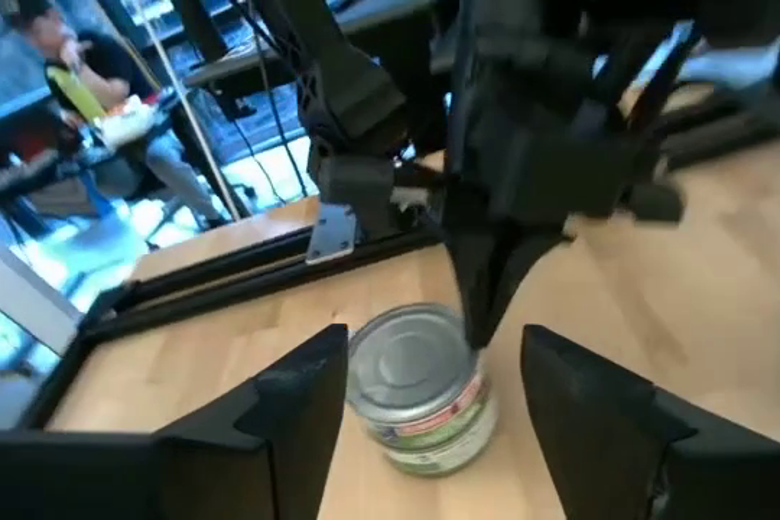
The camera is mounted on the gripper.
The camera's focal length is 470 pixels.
the silver-lidded can near (419, 389) span across:
2.8 in
